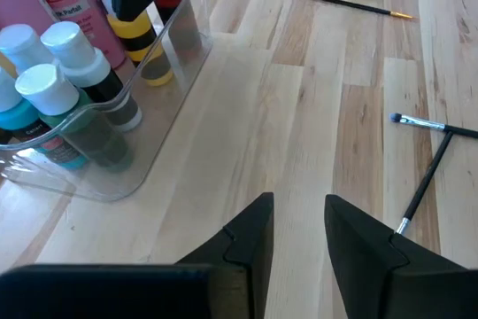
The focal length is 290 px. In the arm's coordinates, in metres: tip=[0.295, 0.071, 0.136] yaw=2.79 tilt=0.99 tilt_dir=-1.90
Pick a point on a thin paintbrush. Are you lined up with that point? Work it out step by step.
Thin paintbrush: pixel (403, 119)
Where the gripper would land, going straight down: (299, 290)
Error right in the image ~ 0.109 m
Error up in the image ~ 0.150 m
Image right, in the arm's axes = (cos(yaw), sin(yaw)) = (cos(2.79), sin(2.79)) = (-0.939, 0.344)
Image up, in the arm's axes = (-sin(yaw), cos(yaw)) = (-0.344, -0.939)
Move = error right * image right + error up * image up = 0.109 * (-0.939, 0.344) + 0.150 * (-0.344, -0.939) = (-0.154, -0.103) m
Goal = tip + move = (0.295, 0.071) + (-0.154, -0.103) = (0.141, -0.032) m
Distance to move = sqrt((-0.154)**2 + (-0.103)**2) = 0.185 m
Lined up (within 0.02 m)? 0.185 >= 0.02, so no
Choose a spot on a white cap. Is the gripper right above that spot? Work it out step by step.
White cap: pixel (42, 84)
Where the gripper would land, going straight down: (299, 290)
Error right in the image ~ -0.155 m
Error up in the image ~ 0.095 m
Image right, in the arm's axes = (cos(yaw), sin(yaw)) = (cos(2.79), sin(2.79)) = (-0.939, 0.344)
Image up, in the arm's axes = (-sin(yaw), cos(yaw)) = (-0.344, -0.939)
Move = error right * image right + error up * image up = -0.155 * (-0.939, 0.344) + 0.095 * (-0.344, -0.939) = (0.113, -0.143) m
Goal = tip + move = (0.295, 0.071) + (0.113, -0.143) = (0.408, -0.072) m
Distance to move = sqrt(0.113**2 + (-0.143)**2) = 0.182 m
Lined up (within 0.02 m)? 0.182 >= 0.02, so no
